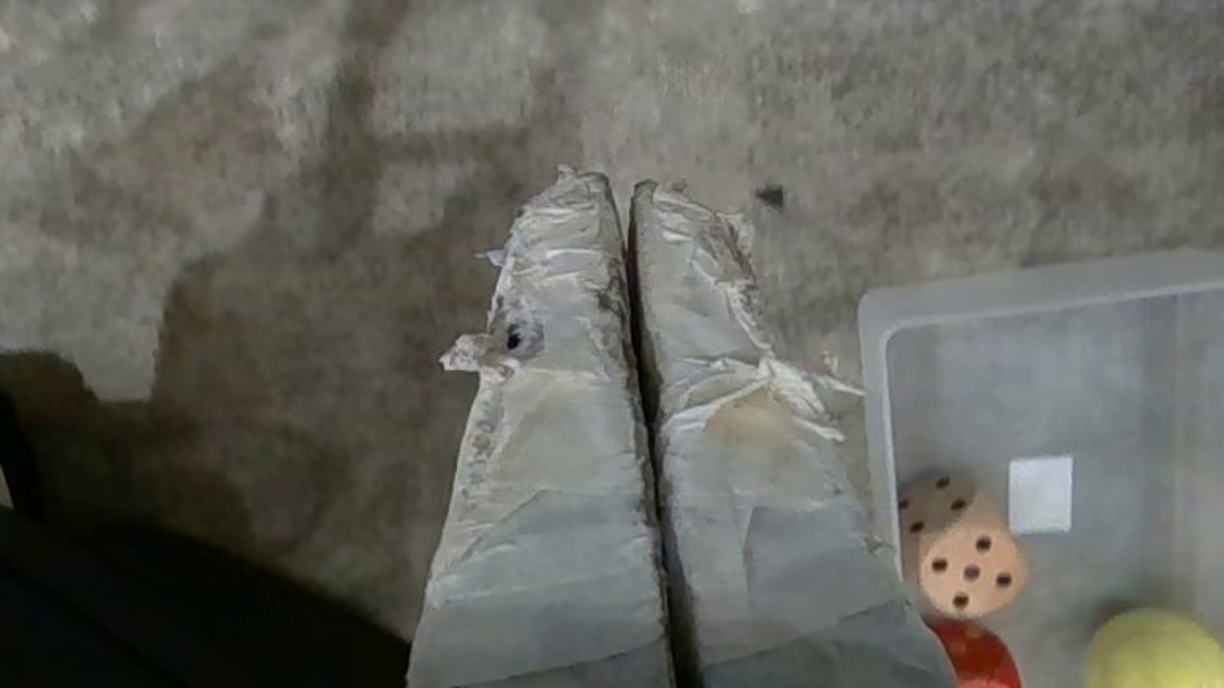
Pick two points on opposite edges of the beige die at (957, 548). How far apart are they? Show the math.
Real span ≈ 6.7 cm
Endpoints: (925, 477), (988, 615)
Apparent span = √((988 − 925)² + (615 − 477)²) = 152 px
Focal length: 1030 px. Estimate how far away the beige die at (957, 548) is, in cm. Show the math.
Depth = focal length × real span / apparent span = 1030 × 6.7 / 152 = 45.4 cm
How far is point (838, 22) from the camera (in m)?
0.453
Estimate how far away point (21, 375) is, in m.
0.524
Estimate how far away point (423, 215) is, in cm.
48.8
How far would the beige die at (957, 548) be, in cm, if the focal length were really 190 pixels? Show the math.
Depth = focal length × real span / apparent span = 190 × 6.7 / 152 = 8.4 cm
